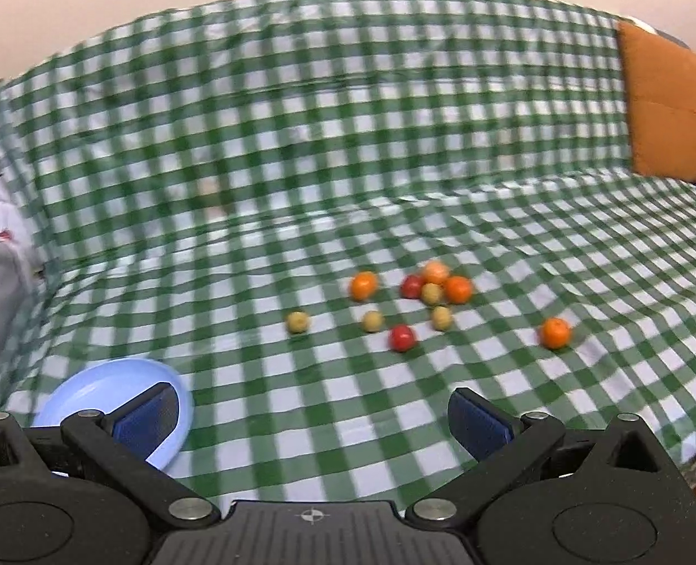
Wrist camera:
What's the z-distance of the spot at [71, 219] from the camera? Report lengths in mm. 642
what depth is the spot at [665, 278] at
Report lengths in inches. 21.2
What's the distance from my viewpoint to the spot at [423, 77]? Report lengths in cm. 72.4
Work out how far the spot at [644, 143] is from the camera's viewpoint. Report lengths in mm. 816
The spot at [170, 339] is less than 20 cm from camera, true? no
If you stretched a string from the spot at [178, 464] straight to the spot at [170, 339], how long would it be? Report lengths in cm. 20.2
